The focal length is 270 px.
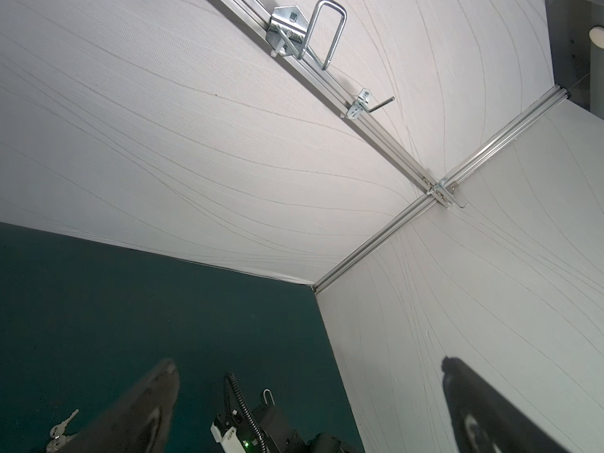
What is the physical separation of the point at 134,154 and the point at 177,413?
469 mm

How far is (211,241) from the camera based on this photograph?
2.440 feet

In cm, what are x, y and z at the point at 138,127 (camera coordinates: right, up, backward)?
(-28.2, 16.0, -47.4)

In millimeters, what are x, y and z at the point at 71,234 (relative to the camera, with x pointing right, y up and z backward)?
(-497, -17, -599)

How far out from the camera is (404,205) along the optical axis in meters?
0.875

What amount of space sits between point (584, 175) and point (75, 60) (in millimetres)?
1022

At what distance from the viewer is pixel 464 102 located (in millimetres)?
628

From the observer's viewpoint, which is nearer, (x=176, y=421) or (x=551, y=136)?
(x=176, y=421)

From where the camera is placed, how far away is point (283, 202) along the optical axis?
708 mm

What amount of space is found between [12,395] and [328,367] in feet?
2.350

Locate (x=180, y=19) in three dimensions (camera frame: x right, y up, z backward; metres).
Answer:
(-0.170, 0.271, -0.379)

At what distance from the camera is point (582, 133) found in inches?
25.18

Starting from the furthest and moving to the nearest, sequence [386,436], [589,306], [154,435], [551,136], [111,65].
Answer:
[386,436]
[551,136]
[589,306]
[111,65]
[154,435]

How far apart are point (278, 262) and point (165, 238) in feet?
1.158

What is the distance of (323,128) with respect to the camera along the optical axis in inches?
22.55

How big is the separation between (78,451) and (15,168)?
0.615 meters

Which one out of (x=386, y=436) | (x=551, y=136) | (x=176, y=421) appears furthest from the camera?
(x=386, y=436)

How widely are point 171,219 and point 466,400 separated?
0.671 meters

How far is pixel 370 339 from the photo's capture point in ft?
2.981

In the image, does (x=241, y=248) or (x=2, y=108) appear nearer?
(x=2, y=108)

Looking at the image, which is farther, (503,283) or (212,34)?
(503,283)

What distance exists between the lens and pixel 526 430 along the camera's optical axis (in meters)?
0.063

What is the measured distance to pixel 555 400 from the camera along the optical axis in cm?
57.2
